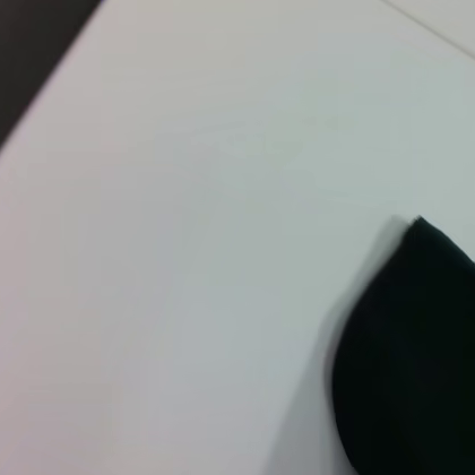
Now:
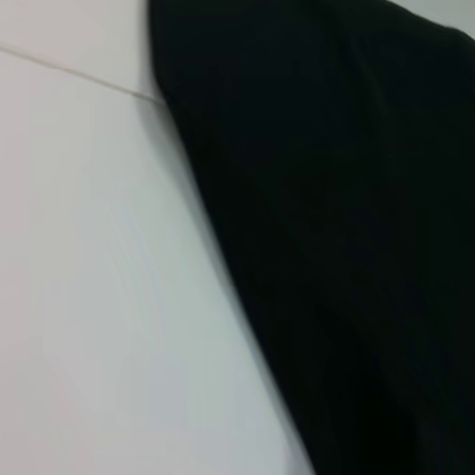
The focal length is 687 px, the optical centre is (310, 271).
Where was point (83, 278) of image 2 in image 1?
[473, 187]
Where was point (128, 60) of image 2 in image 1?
out of view
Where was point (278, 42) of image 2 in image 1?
out of view
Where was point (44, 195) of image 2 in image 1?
[450, 128]
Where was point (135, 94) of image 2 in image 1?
out of view
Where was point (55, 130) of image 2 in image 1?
[453, 86]
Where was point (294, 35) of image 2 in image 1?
out of view
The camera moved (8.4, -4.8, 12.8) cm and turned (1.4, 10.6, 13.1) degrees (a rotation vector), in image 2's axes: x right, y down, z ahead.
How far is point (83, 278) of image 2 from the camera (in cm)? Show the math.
Same point in image 1: (473, 187)
Lens distortion: small
With the camera's turn undone = (473, 187) rotated by (-1.4, -10.6, -13.1) degrees = (323, 186)
Parallax in x = 323 - 83 = 240 px
Pixels from centre = 323 - 310 = 13 px
Depth = (focal length * move right - pixels from centre * move ahead) / parallax = (687 * 8.4 - 13 * 12.8) / 240 = (5770.8 - 166.4) / 240 = 5604.4 / 240 = 23.4 cm
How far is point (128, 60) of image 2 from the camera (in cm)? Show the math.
Same point in image 1: out of view, so can't triangulate
Depth by eye: about 33.5 cm
